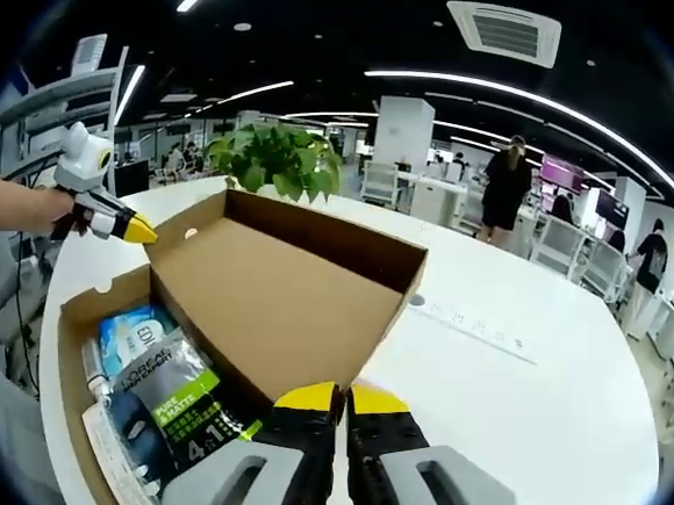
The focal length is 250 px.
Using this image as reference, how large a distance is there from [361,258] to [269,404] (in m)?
0.138

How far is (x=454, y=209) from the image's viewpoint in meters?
2.914

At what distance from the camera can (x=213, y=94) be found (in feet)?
14.896

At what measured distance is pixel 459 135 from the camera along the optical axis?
540.2 cm

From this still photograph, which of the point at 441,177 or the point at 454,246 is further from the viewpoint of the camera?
the point at 441,177

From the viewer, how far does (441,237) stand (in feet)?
2.594

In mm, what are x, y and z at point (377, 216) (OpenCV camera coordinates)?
(152, -138, 920)

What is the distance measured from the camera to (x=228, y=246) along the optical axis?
0.257 m

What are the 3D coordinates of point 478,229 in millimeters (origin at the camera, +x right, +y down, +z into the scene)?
(1711, -306, 2632)

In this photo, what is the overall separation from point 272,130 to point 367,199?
9.403ft

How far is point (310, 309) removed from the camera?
0.184 m

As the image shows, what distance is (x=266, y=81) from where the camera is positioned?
4.299 m

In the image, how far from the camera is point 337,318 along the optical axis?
17.6cm

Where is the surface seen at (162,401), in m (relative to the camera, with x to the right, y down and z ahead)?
(-0.141, 0.115, 0.132)

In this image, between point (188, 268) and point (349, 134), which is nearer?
point (188, 268)

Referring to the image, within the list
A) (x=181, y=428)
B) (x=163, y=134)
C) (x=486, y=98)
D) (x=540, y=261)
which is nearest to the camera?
(x=181, y=428)

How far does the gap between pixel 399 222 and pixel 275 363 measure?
795 millimetres

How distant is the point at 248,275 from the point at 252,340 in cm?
7.1

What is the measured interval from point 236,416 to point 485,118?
21.950 feet

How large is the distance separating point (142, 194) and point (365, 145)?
5.274 metres

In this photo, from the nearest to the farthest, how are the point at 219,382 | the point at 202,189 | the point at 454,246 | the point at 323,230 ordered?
the point at 219,382 < the point at 323,230 < the point at 454,246 < the point at 202,189

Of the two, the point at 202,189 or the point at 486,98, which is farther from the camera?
the point at 486,98

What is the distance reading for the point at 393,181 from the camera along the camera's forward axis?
3070mm
